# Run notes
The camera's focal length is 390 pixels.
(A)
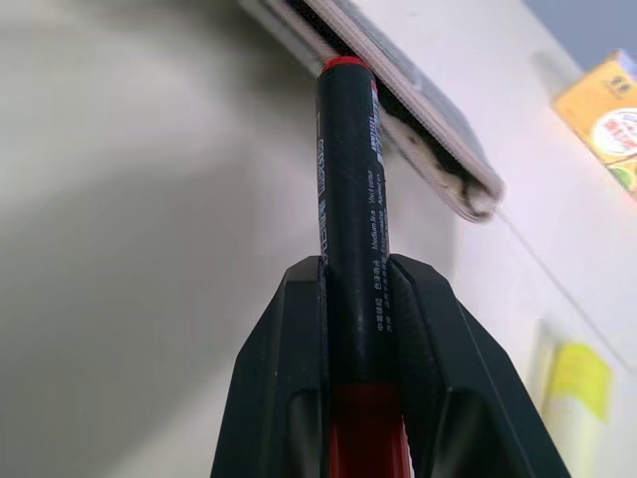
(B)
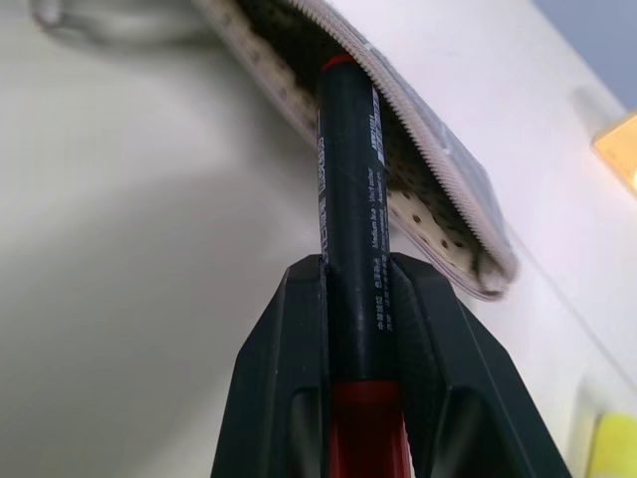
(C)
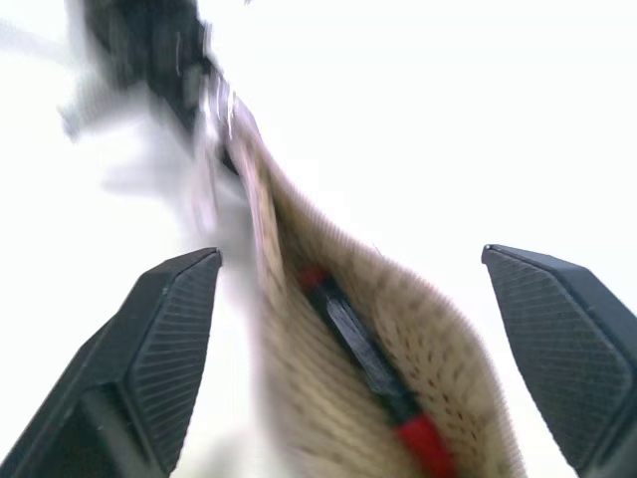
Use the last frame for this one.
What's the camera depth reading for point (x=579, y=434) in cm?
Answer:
approximately 6.6 centimeters
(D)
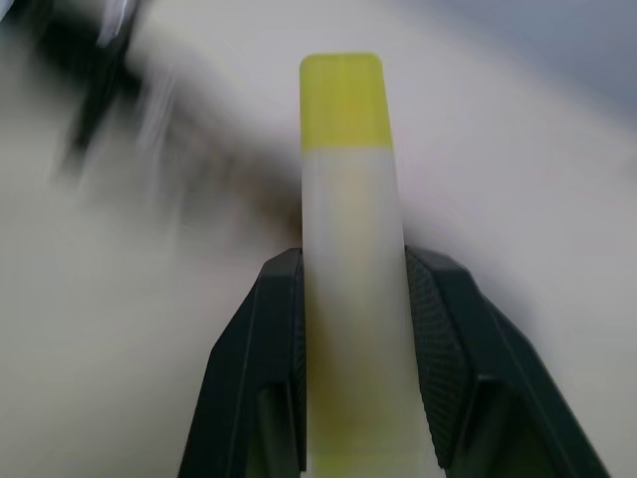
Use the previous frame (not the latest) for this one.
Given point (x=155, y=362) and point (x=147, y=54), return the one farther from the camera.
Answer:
point (x=147, y=54)
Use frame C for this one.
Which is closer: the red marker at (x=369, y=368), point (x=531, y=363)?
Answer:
point (x=531, y=363)
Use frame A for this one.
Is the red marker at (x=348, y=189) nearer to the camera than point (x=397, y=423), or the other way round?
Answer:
point (x=397, y=423)
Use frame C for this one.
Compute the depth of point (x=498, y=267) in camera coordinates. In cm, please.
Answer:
approximately 9.5 centimeters
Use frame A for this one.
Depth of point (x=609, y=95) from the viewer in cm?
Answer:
approximately 35.4 centimeters
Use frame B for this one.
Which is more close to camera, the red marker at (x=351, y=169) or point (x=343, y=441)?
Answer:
point (x=343, y=441)
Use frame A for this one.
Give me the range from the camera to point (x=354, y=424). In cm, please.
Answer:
approximately 7.2 centimeters
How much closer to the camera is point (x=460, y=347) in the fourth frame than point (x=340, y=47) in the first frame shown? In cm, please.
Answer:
5.4 centimeters
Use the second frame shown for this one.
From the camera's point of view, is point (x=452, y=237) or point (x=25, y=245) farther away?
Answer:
point (x=452, y=237)
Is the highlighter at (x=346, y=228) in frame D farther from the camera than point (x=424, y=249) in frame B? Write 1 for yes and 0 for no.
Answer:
0
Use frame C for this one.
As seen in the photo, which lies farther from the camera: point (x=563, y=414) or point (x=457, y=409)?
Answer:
point (x=457, y=409)
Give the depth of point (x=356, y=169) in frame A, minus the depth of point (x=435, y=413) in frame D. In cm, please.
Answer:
2.8 centimeters
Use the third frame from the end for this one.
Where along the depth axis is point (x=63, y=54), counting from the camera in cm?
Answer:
approximately 14.3 centimeters
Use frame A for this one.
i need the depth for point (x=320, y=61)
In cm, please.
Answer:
approximately 12.0 centimeters
